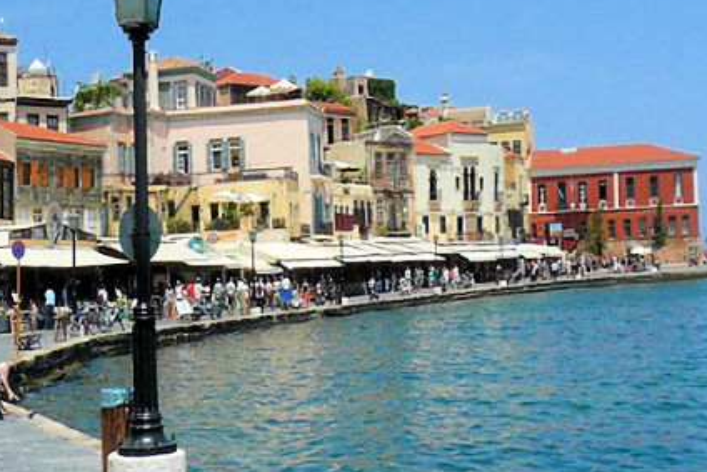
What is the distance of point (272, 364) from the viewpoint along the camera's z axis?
29817 millimetres

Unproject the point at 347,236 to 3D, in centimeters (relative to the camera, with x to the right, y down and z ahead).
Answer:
(-34, 0, 6742)

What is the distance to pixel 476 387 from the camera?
24174 millimetres

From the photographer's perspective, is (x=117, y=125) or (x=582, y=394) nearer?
(x=582, y=394)

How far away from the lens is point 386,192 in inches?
2927

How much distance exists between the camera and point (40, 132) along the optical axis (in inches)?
1985

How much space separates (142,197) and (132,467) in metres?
2.11

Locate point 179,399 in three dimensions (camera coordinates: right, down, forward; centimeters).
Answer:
(-329, 308, 2245)

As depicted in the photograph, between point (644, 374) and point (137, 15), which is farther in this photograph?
point (644, 374)

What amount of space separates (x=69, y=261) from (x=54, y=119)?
25.6 meters

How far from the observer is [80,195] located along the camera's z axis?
5211 cm

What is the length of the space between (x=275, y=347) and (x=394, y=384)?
10674 millimetres

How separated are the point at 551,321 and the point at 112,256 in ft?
57.7

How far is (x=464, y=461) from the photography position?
15255mm

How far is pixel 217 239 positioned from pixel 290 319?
9559mm

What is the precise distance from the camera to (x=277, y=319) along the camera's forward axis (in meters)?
46.1

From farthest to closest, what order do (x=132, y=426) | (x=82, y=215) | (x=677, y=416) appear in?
1. (x=82, y=215)
2. (x=677, y=416)
3. (x=132, y=426)

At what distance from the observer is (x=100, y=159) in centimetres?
5377

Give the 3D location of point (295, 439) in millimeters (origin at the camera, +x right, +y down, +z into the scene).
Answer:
(-833, 2933, 17224)

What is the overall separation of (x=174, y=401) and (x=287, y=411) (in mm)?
2759

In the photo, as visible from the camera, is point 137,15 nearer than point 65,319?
Yes

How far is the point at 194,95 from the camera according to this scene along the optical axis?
68.2 metres

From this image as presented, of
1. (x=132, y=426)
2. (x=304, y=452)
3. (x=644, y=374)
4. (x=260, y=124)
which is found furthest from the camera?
(x=260, y=124)
